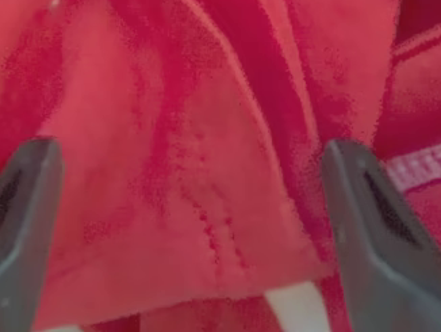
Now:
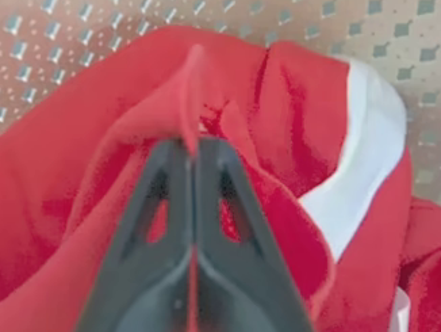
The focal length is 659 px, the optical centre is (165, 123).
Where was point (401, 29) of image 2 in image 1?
out of view
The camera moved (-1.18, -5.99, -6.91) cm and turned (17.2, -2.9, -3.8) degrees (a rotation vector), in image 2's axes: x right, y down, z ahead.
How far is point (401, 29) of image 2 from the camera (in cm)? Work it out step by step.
Same point in image 1: out of view, so can't triangulate
Estimated depth ≈ 21.6 cm
